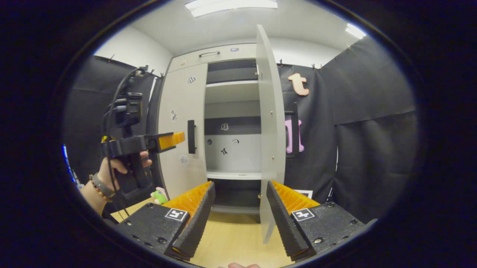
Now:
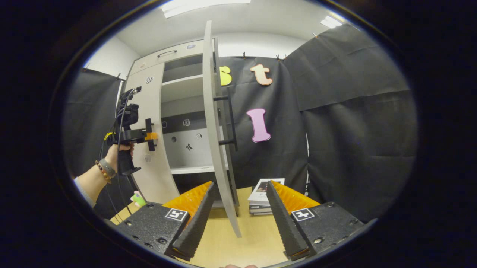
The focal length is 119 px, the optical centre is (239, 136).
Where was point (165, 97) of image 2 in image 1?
[207, 99]
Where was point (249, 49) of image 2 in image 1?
[285, 56]
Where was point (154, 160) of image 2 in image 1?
[189, 162]
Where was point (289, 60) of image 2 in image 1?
[325, 71]
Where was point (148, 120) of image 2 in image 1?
[191, 121]
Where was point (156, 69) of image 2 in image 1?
[198, 69]
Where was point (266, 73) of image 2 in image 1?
[303, 82]
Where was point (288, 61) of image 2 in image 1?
[324, 71]
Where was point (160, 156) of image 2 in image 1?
[198, 159]
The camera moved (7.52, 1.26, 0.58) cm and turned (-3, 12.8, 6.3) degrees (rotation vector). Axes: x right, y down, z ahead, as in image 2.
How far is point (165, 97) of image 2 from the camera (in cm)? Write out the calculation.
Match in image 1: (207, 99)
Lens distortion: too large to triangulate
Depth ≈ 57.2 cm
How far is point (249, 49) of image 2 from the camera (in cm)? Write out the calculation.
Match in image 1: (285, 56)
Lens distortion: too large to triangulate
Depth ≈ 101.5 cm
